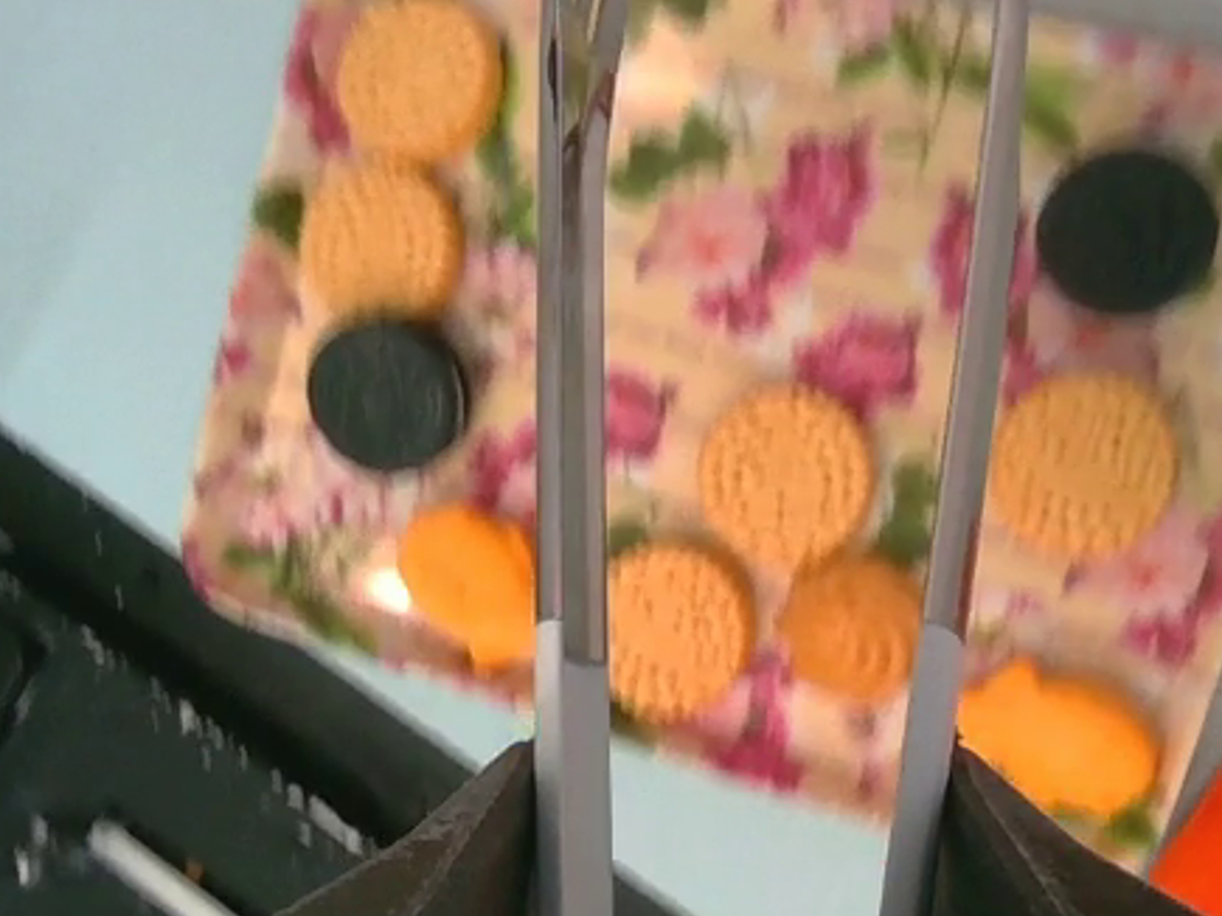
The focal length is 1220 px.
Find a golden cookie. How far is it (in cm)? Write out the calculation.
Location: (1080, 493)
Opposite edges: (1070, 560), (1097, 371)
Size in the image = √((1097 - 1070)² + (560 - 371)²) = 191 px
Real size ≈ 4.9 cm
Depth = focal length × real size / size in the image = 1220 × 4.9 / 191 = 31.3 cm
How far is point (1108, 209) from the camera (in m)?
0.313
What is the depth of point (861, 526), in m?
0.335
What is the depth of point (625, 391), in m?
0.345
